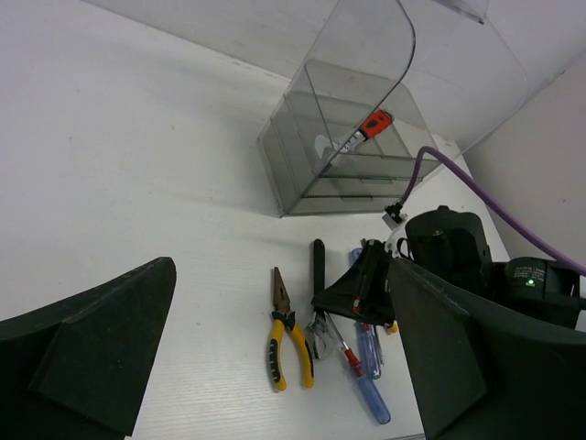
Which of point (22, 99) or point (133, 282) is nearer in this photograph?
point (133, 282)

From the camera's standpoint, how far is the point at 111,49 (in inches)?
22.69

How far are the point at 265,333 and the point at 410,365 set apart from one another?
35.2 cm

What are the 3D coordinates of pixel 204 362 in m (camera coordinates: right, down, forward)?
(-0.103, 0.156, 0.404)

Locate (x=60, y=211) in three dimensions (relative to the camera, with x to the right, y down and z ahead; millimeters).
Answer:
(-273, -16, 412)

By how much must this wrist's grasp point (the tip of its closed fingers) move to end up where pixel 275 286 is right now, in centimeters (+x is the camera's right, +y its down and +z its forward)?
(-2.2, 6.8, 34.1)

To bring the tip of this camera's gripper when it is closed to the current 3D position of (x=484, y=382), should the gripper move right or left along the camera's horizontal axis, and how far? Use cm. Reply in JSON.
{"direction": "right", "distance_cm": 4.6}

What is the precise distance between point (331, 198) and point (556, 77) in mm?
753

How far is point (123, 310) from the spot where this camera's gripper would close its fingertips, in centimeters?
6.4

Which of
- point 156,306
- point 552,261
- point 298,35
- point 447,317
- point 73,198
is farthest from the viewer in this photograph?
point 298,35

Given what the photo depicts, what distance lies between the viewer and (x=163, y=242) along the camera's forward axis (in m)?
0.45

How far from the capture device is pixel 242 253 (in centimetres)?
50.1

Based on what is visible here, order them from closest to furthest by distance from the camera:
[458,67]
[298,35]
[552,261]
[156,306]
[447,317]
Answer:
[447,317] < [156,306] < [552,261] < [298,35] < [458,67]

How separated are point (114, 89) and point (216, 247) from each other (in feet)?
0.97

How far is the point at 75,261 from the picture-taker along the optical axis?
393 mm

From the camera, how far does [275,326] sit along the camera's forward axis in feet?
1.50

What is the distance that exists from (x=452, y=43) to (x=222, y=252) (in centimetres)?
67.9

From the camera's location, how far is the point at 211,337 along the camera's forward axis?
1.382 feet

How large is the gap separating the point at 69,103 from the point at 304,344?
45.9cm

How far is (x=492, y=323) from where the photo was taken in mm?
79

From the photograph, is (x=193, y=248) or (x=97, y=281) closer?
(x=97, y=281)

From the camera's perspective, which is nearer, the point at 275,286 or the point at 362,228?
the point at 275,286

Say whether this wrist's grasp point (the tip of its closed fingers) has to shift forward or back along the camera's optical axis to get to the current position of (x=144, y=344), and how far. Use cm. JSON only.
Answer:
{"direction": "back", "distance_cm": 2.9}

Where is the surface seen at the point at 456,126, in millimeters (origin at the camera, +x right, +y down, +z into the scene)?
(449, -273, 992)

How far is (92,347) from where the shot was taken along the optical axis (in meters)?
0.09

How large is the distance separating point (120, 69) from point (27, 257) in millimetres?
342

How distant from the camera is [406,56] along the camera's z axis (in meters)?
0.37
